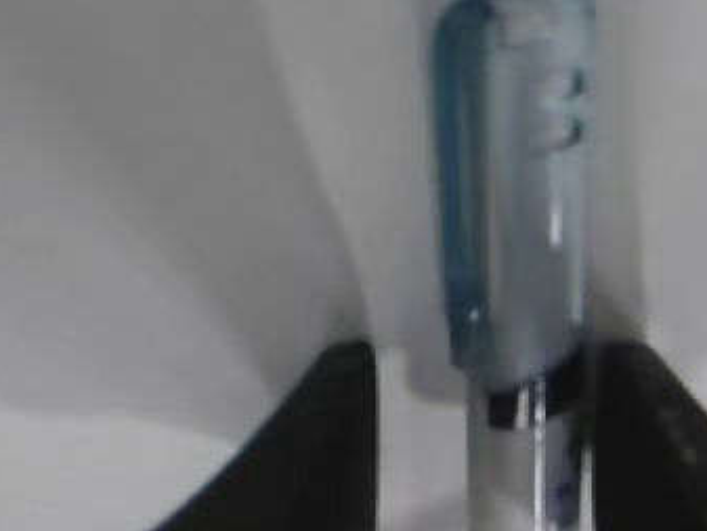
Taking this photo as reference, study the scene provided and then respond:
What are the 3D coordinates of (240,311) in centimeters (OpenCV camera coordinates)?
(-1.2, 0.5, 11.4)

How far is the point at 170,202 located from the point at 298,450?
0.097 feet

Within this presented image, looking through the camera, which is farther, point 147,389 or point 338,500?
point 147,389

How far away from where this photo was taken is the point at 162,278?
0.112 meters

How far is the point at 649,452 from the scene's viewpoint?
0.093 m

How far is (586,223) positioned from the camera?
0.347 ft

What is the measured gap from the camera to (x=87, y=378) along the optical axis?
120 millimetres

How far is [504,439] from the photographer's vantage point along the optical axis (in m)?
0.111

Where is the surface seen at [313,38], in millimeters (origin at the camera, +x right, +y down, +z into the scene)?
(-4, -22, 98)

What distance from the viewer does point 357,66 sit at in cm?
9.9

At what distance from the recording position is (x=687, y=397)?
10.2 cm

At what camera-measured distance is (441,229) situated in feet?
0.342

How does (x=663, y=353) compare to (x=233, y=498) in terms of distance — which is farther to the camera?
(x=663, y=353)

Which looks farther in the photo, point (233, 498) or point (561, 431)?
point (561, 431)

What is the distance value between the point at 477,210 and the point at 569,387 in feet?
0.075

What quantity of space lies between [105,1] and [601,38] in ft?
0.154

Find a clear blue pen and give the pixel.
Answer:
(525,204)
